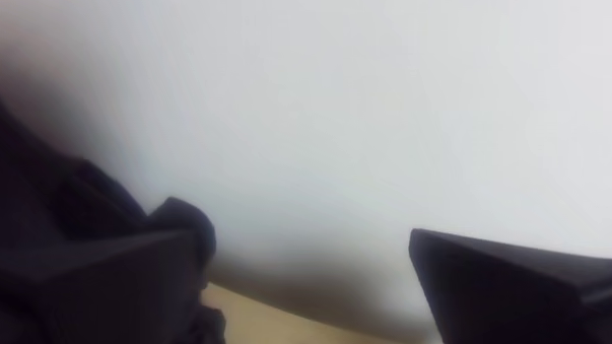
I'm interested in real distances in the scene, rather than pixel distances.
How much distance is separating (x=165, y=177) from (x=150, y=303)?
39.7cm

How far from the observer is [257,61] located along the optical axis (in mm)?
358

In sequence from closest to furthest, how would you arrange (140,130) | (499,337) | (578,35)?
(499,337)
(578,35)
(140,130)

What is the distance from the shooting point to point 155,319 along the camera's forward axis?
7.7cm

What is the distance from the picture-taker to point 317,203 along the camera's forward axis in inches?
16.93

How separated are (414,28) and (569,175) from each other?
0.286 metres

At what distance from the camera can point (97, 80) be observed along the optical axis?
39.1cm

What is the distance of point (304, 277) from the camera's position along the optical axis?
48.9 cm

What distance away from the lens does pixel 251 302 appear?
13.78 inches

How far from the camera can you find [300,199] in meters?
0.430

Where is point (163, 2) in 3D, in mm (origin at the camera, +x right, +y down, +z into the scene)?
(-162, -189, 337)

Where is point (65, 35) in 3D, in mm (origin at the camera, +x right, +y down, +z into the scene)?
(-330, -180, 365)

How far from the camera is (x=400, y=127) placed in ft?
1.218

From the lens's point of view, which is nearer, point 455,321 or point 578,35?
point 455,321

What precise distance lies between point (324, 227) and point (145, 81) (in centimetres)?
29.0

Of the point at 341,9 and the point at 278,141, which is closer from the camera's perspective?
the point at 341,9

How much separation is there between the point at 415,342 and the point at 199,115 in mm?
504

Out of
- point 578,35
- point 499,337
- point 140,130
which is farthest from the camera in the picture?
point 140,130

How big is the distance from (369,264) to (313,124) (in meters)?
0.213

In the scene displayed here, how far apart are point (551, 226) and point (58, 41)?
741mm

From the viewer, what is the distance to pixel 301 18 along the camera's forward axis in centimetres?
33.1

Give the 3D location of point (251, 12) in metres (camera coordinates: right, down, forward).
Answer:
(-0.058, -0.165, 0.334)

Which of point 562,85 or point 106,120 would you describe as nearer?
point 562,85
